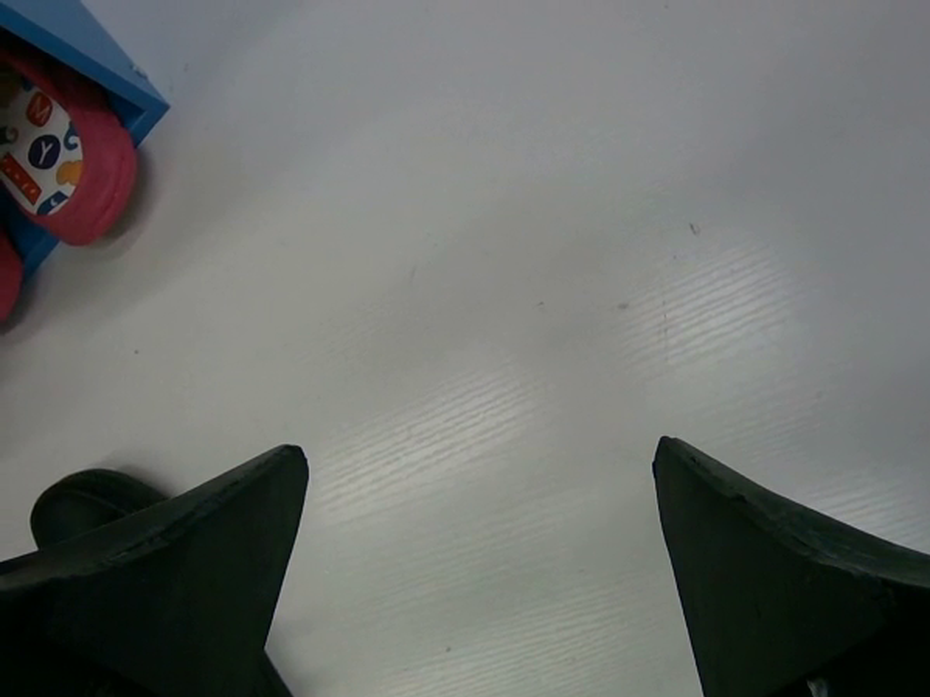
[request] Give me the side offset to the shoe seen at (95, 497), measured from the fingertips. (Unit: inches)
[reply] left 9.6
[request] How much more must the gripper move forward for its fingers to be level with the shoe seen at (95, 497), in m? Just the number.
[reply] 0.104
